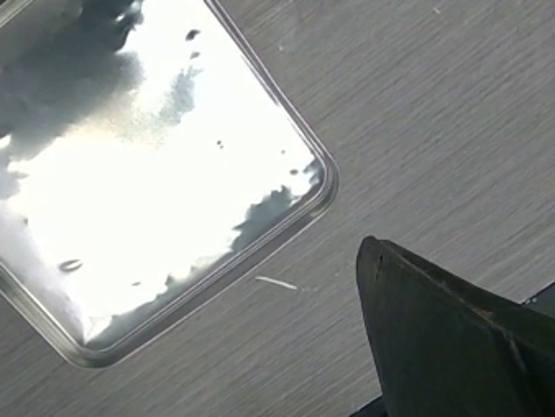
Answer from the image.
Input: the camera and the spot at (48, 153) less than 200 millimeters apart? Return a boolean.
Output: False
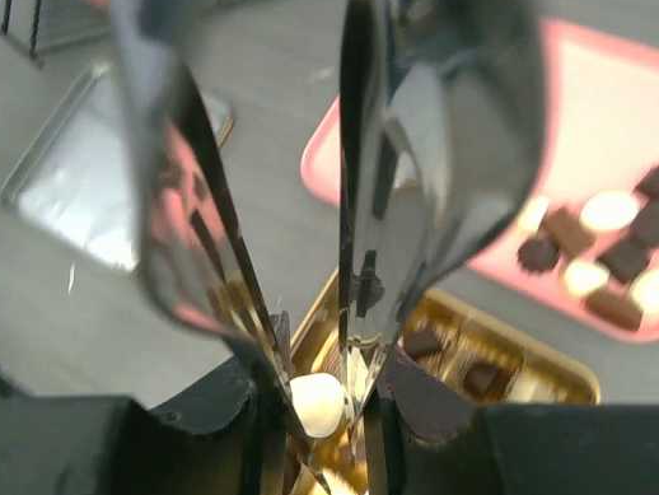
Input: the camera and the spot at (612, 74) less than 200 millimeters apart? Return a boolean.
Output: False
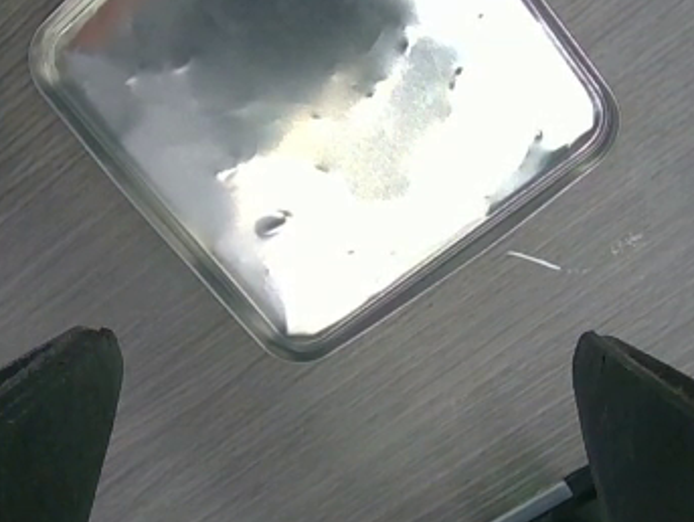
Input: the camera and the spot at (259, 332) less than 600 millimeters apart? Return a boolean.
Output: True
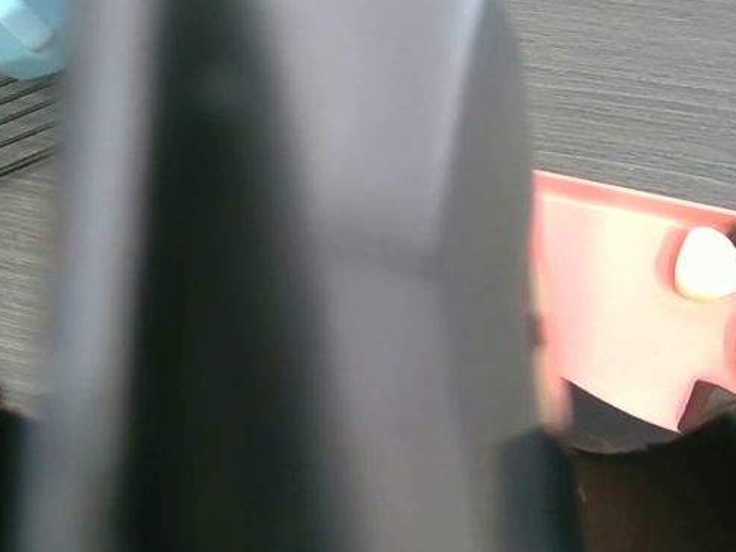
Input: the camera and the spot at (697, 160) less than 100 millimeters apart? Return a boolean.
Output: False
